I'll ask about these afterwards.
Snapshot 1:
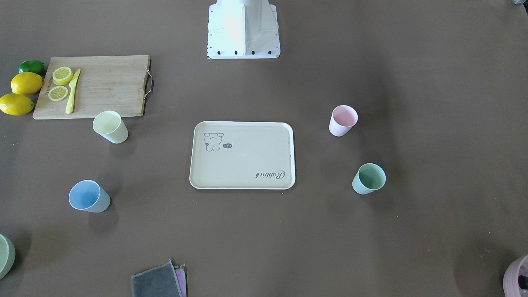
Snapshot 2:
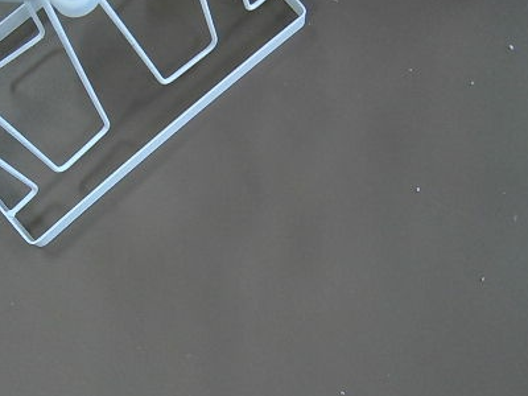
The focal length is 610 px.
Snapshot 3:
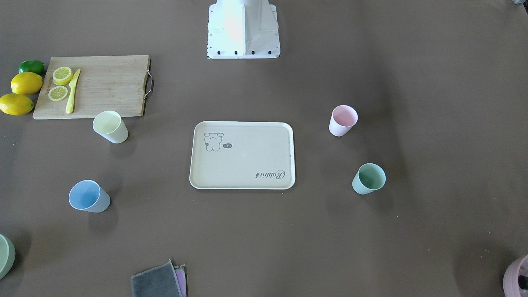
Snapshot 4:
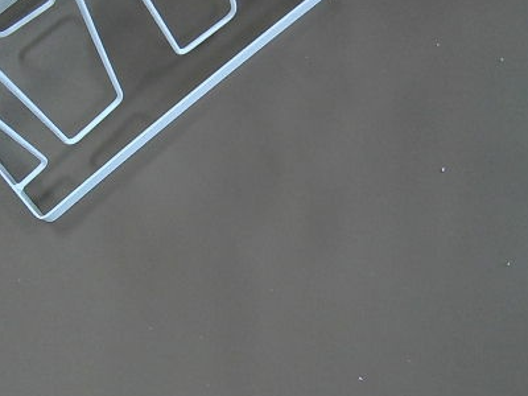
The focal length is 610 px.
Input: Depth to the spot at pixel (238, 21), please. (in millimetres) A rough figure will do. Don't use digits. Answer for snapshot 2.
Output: four hundred six millimetres
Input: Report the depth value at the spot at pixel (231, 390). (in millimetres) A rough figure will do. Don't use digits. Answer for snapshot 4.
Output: three hundred forty-nine millimetres
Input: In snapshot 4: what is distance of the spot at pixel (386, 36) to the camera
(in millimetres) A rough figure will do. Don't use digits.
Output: three hundred eighty-six millimetres
